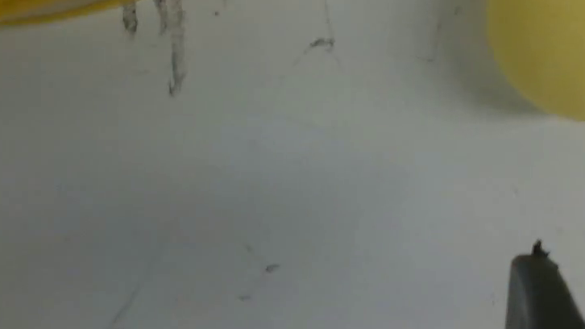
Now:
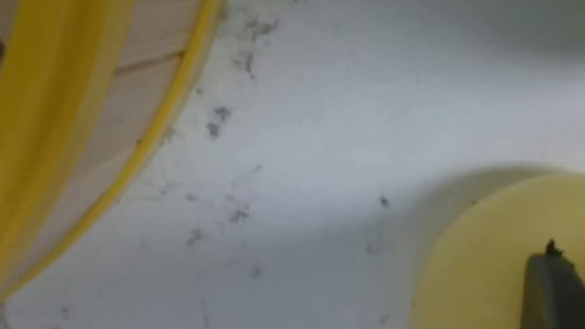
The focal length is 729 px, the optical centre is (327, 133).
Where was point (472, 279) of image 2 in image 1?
out of view
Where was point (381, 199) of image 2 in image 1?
out of view
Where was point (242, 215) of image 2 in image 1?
out of view
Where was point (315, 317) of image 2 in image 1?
[406, 6]
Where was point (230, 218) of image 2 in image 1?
out of view
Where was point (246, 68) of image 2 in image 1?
out of view
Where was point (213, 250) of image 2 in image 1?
out of view
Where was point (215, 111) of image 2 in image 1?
out of view
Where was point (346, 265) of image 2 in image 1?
out of view
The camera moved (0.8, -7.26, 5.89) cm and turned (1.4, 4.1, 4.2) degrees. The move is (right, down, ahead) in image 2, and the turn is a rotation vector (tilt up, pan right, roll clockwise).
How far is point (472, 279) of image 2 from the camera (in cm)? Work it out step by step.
In image 1: out of view, so can't triangulate
Depth by eye ≈ 12.9 cm
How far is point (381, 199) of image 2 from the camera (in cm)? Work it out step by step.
In image 1: out of view, so can't triangulate
Depth by eye ≈ 15.1 cm
